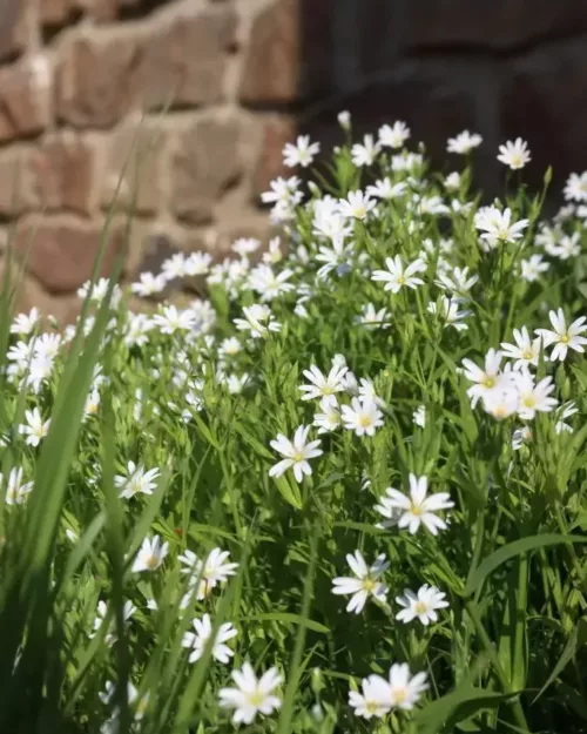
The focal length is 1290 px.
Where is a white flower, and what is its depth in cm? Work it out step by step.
Pixel: (416, 506)
Endpoints: (379, 502), (452, 506)
Apparent size = √((452 − 379)² + (506 − 502)²) = 73 px
Real size ≈ 2.6 cm
Distance from the camera = focal length × real size / apparent size = 1290 × 2.6 / 73 = 45.9 cm
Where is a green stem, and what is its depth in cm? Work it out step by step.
Pixel: (497, 665)
Endpoints: (467, 601), (527, 731)
Apparent size = √((527 − 467)² + (731 − 601)²) = 143 px
Real size ≈ 5.1 cm
Distance from the camera = focal length × real size / apparent size = 1290 × 5.1 / 143 = 46.0 cm
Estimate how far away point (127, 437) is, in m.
0.57
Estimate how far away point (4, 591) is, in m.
0.44
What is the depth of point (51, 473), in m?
0.45
